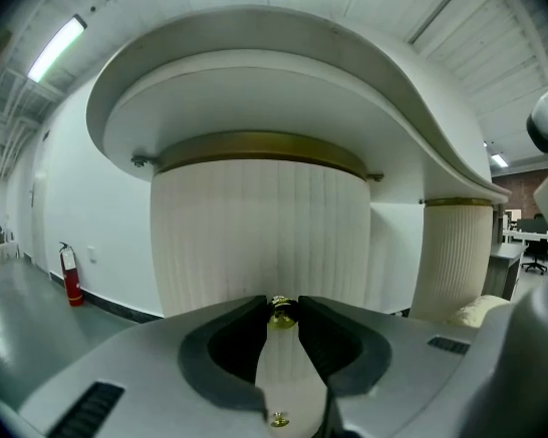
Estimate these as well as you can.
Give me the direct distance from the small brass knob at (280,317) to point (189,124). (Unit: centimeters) 16.3
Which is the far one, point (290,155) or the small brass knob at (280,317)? point (290,155)
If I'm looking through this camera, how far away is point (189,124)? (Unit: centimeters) 10.7
